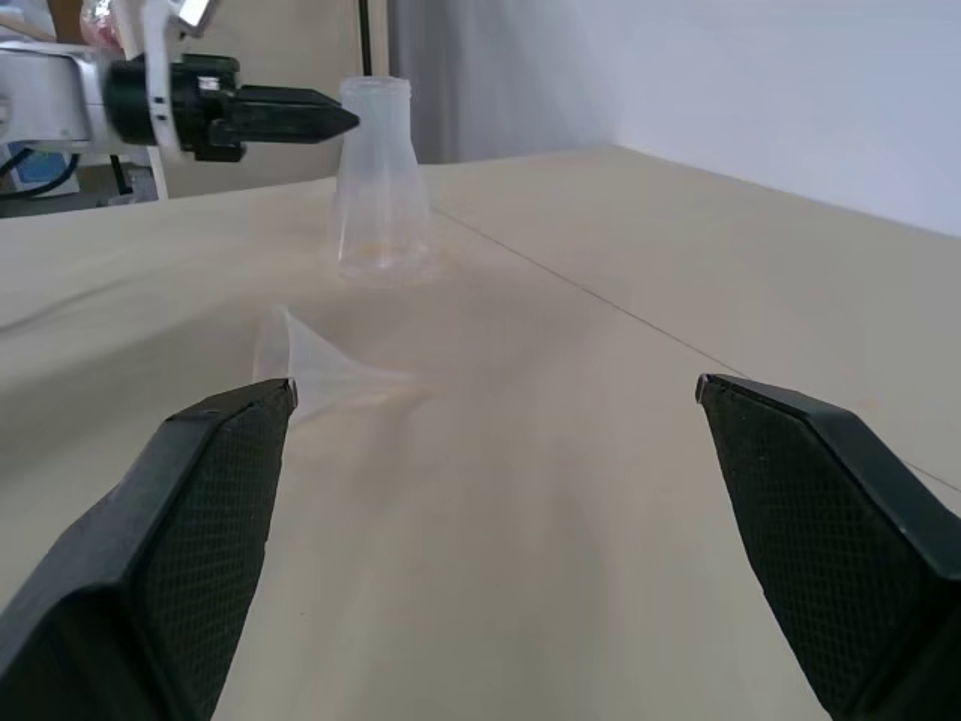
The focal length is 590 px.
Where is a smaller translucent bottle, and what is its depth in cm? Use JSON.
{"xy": [382, 211], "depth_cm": 41.3}
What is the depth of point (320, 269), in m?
0.475
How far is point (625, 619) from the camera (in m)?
0.186
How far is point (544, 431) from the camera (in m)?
0.280
